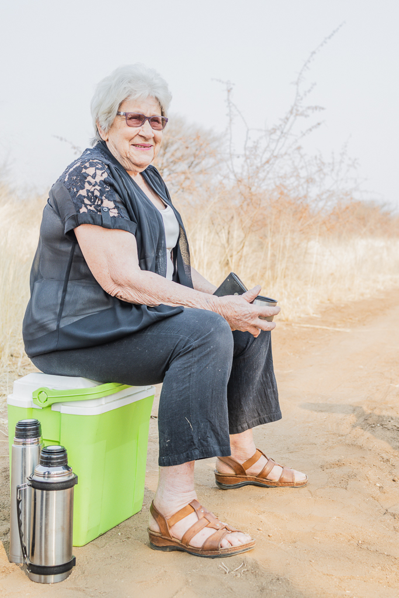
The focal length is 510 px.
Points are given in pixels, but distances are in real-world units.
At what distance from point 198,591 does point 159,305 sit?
825 mm

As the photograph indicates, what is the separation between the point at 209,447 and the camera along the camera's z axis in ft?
4.97

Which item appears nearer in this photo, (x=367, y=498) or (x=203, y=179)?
(x=367, y=498)

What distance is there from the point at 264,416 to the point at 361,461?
0.66 m

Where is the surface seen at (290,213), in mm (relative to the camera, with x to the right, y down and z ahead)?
(1364, -1289, 7641)

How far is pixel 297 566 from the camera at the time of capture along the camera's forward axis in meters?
1.52

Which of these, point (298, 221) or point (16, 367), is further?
point (298, 221)

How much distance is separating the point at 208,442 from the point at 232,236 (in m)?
5.66

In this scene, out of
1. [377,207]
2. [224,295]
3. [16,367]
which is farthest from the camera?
[377,207]

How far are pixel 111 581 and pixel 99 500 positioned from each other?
262 mm

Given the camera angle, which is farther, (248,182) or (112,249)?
(248,182)

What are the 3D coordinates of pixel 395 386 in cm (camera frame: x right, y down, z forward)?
(144, 64, 371)

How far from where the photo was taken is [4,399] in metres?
3.17

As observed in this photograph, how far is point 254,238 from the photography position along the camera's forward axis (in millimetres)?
7477

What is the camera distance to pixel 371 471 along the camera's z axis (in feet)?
7.48

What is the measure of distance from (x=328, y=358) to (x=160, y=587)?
11.7ft

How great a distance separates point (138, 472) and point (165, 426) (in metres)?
0.39

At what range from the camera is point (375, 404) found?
329 cm

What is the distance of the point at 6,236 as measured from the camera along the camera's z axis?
3934 mm

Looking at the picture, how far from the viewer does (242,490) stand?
211cm

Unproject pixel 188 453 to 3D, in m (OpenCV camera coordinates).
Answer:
(-0.03, 0.46, 1.51)

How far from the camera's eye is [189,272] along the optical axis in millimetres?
2104

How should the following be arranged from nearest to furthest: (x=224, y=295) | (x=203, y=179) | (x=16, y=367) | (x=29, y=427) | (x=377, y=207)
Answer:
(x=29, y=427) < (x=224, y=295) < (x=16, y=367) < (x=203, y=179) < (x=377, y=207)
